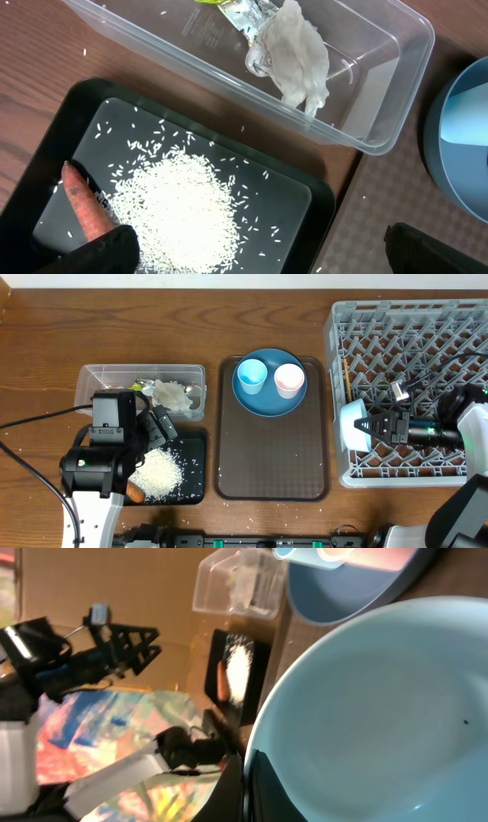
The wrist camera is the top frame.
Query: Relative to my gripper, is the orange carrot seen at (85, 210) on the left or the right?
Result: left
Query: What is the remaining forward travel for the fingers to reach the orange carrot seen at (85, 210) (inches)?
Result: 4.7
